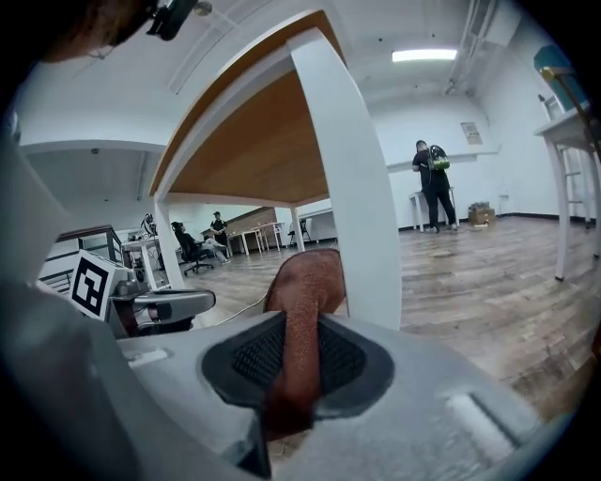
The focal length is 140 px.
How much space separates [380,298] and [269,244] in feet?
14.414

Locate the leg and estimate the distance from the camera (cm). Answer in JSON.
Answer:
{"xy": [357, 188], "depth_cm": 10.5}

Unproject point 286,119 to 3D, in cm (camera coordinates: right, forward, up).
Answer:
(-3.8, 28.0, 30.0)

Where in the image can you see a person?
(434, 183)

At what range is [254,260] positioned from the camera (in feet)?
9.226

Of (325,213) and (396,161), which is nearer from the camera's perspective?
(396,161)

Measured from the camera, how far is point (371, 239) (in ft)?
0.352

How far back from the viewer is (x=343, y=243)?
11.9cm

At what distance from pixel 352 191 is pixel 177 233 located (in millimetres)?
3562

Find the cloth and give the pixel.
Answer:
[305,282]

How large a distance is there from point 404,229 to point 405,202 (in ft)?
1.943

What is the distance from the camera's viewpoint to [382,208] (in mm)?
100

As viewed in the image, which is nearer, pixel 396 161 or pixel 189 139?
pixel 189 139

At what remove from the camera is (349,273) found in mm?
120

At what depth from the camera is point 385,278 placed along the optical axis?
10.7 centimetres

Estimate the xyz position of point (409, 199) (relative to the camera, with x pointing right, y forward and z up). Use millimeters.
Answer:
(2284, 2526, 922)

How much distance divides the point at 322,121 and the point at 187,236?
3467 mm

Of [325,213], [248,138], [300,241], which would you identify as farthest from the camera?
[325,213]

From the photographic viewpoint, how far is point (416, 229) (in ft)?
8.381

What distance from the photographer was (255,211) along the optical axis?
176.74 inches
